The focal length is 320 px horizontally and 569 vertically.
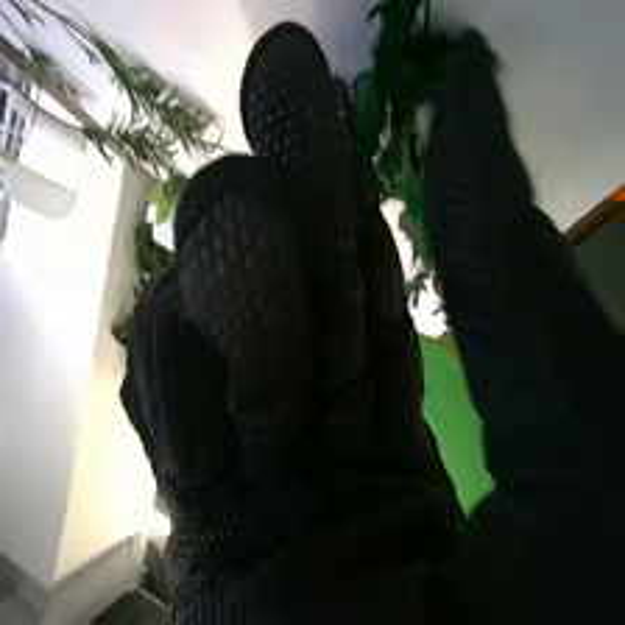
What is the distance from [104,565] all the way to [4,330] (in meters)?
1.51

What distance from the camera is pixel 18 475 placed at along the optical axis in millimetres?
2651

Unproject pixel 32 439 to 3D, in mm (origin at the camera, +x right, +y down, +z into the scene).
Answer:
(-2414, 618, 2661)

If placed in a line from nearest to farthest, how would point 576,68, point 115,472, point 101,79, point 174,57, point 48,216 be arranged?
point 576,68 < point 174,57 < point 101,79 < point 48,216 < point 115,472

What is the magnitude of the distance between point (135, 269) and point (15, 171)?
925 millimetres

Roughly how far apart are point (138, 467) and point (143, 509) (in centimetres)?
36.3

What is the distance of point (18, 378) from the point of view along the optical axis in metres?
2.70

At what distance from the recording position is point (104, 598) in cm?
315.0

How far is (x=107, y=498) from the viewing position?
9.923ft

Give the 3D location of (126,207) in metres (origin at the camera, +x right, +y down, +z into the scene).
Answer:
(-1.705, -0.522, 2.831)

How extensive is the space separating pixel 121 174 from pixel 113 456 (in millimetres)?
1510

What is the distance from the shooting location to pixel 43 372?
2.69 metres

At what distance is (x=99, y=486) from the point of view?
2.91m

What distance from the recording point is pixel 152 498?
3.65m

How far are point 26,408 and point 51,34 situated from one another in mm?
3481

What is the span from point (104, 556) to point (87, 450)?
29.84 inches

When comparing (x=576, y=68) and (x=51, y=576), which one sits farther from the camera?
(x=51, y=576)

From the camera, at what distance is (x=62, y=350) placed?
8.830 ft

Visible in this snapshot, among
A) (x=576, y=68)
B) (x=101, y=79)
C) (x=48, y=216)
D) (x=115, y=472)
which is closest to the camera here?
(x=576, y=68)

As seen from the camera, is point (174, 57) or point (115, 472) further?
point (115, 472)

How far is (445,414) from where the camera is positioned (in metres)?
1.25

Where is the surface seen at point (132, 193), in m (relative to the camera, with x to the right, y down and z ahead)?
(-1.676, -0.600, 2.867)
